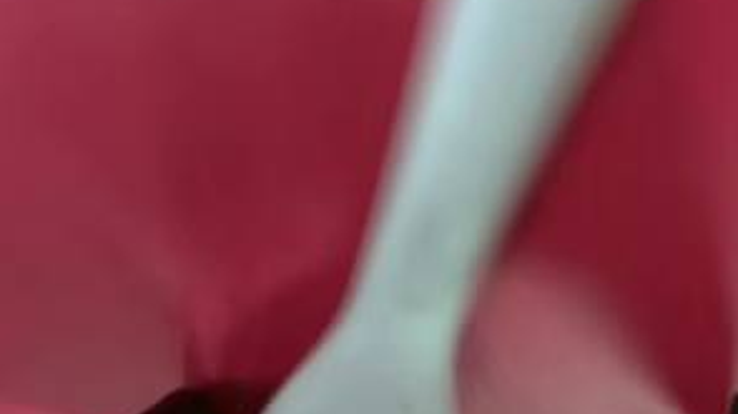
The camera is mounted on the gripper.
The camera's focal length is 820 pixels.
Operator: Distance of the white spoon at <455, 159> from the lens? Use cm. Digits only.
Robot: 8.8
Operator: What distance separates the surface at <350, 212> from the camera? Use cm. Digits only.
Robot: 9.1
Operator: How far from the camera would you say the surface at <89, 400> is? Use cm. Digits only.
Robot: 10.3
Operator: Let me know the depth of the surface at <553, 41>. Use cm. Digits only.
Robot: 8.2
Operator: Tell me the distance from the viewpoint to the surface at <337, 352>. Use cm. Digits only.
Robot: 9.7
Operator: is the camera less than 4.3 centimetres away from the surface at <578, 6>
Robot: no
